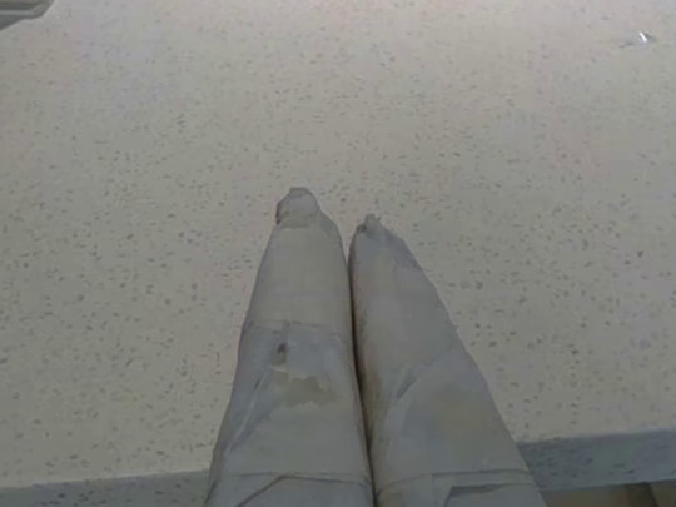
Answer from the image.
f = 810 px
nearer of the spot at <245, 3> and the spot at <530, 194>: The spot at <530, 194>
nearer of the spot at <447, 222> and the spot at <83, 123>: The spot at <447, 222>
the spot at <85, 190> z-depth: 431 mm
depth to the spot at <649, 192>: 430 mm
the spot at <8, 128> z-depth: 479 mm
